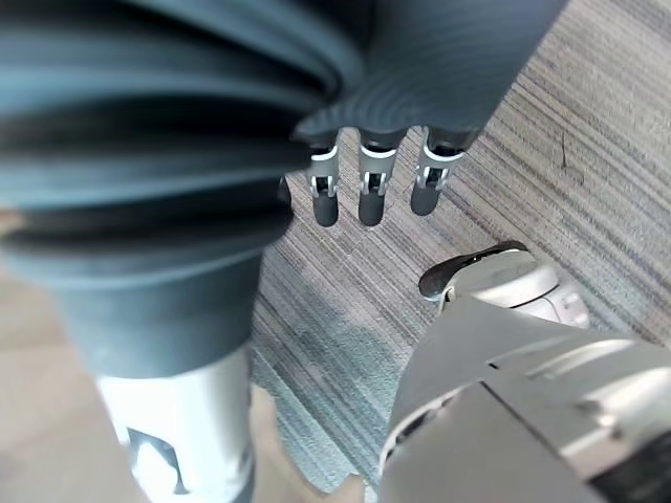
> Give me the depth of the point at (217, 85).
Options: 24 millimetres | 48 millimetres | 96 millimetres
48 millimetres
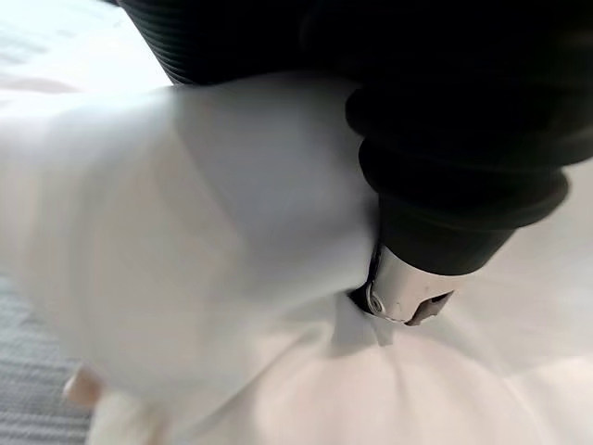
> Give me the depth of the point at (30, 239).
Options: 256 millimetres | 139 millimetres
139 millimetres
